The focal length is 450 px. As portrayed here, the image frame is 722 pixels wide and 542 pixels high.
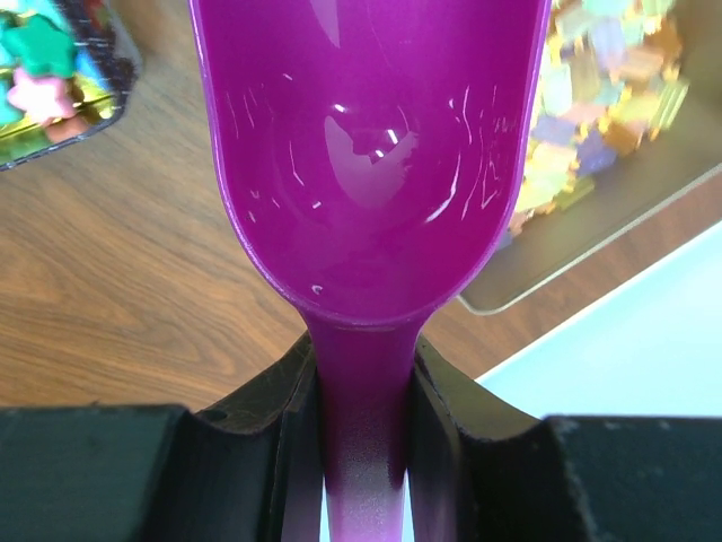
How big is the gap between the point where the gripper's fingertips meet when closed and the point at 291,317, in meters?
0.187

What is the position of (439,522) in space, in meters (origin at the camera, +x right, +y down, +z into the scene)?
(0.011, 0.039, 0.070)

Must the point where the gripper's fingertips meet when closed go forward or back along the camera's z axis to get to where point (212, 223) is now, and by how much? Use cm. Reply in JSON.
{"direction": "forward", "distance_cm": 11.4}

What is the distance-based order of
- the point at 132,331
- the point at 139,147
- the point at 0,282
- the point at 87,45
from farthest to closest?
the point at 132,331 > the point at 0,282 > the point at 139,147 > the point at 87,45

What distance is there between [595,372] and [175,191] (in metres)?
0.399

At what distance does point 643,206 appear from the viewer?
26.3 centimetres

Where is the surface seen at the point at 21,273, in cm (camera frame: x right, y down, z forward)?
(-20.3, -0.3, 25.6)

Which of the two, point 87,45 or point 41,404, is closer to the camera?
point 87,45

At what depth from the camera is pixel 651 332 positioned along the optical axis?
1.363 feet

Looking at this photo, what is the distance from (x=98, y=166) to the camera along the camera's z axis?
8.96 inches

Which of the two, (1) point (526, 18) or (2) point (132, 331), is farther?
(2) point (132, 331)

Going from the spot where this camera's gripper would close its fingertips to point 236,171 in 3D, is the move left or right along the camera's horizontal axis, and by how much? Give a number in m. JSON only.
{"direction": "left", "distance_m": 0.025}

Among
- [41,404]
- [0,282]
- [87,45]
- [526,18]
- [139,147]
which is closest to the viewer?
[526,18]

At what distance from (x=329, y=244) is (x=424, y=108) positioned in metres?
0.033

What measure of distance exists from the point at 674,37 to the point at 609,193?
89 millimetres

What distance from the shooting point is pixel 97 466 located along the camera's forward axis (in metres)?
0.031

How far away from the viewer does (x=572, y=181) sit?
0.955ft

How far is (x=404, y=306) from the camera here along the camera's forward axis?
91mm

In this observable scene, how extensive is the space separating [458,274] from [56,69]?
19.1 cm

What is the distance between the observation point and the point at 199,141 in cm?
23.1

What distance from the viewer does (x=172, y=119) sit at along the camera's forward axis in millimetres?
221

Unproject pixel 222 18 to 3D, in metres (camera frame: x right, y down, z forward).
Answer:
(-0.025, -0.044, 0.075)

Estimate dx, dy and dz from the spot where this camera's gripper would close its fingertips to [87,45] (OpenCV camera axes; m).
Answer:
(-0.108, -0.108, 0.021)

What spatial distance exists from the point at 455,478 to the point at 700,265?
0.476 m

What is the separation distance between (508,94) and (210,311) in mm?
270

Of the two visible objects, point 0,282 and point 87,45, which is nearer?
point 87,45

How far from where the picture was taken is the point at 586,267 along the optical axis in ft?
1.207
